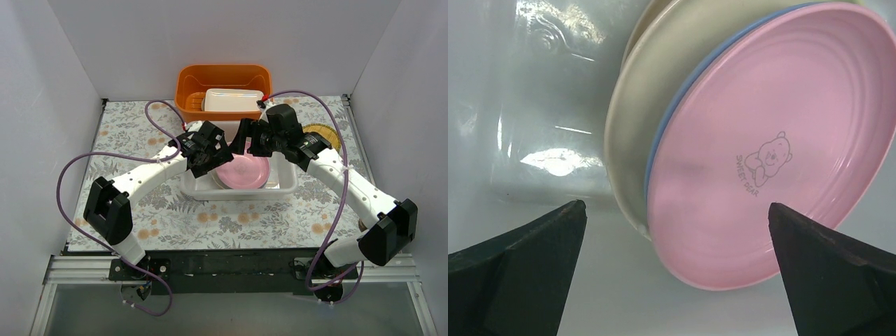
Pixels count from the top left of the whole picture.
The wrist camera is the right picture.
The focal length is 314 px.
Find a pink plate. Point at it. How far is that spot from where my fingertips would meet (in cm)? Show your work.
Where the fingertips would meet: at (676, 210), depth ≈ 14.9 cm
Pink plate: at (781, 138), depth ≈ 21.3 cm
Ahead = object depth - fingertip depth = 21.3 - 14.9 = 6.4 cm
Right of the fingertips ≈ 7.1 cm
Down from the fingertips ≈ -4.1 cm
Straight-line distance = sqrt(ahead^2 + right^2 + down^2) = sqrt(6.4^2 + 7.1^2 + (-4.1)^2) = 10.4 cm
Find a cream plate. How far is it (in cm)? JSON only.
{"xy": [639, 90], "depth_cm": 16.8}
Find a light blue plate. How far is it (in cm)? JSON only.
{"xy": [658, 136], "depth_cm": 15.3}
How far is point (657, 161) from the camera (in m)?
0.155
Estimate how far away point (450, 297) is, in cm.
6.3
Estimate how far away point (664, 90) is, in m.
0.171
